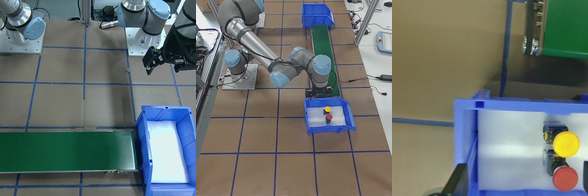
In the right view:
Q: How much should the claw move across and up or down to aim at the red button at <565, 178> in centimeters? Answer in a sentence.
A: For the TCP to aim directly at the red button at <565, 178>, the required in-plane correction is 6.7 centimetres right and 6.8 centimetres down.
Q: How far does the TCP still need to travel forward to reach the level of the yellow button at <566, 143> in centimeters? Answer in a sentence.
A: Ignoring sideways offset, the yellow button at <566, 143> is ahead of the fingertips along the gripper's axis by 10.7 centimetres.
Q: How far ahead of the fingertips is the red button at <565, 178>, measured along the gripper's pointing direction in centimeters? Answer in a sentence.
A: Along the gripper's pointing direction, the red button at <565, 178> lies ahead of the fingertips by 10.9 centimetres.
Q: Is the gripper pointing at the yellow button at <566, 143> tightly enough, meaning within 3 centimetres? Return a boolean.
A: False
